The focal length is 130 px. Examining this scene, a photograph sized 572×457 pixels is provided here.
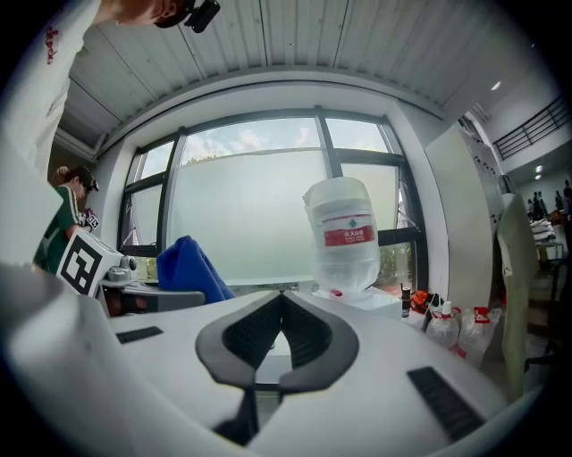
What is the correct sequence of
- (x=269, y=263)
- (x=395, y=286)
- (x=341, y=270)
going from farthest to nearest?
(x=395, y=286) > (x=269, y=263) > (x=341, y=270)

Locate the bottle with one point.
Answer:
(344,235)

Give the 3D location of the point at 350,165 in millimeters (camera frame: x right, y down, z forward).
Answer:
(677, -635, 1247)

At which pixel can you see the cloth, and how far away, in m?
[192, 269], 0.152 m

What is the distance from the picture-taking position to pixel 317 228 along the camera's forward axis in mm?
506

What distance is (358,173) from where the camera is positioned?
1.245m

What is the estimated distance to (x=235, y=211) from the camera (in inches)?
45.72

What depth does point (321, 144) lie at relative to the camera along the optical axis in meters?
1.221

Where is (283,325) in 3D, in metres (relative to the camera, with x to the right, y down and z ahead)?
(-0.001, 0.081, 0.097)

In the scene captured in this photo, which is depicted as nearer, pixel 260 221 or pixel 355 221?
pixel 355 221

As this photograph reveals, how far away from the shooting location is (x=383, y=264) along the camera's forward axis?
50.68 inches

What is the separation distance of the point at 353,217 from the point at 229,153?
4.528 ft

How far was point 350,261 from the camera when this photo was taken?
41.8 centimetres

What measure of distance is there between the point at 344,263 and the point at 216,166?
1420 mm

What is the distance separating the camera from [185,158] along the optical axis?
4.203 ft

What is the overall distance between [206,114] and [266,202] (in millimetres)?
1359

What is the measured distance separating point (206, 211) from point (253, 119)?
1.156 m

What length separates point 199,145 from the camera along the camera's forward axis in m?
1.299

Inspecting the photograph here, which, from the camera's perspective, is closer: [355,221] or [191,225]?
[355,221]
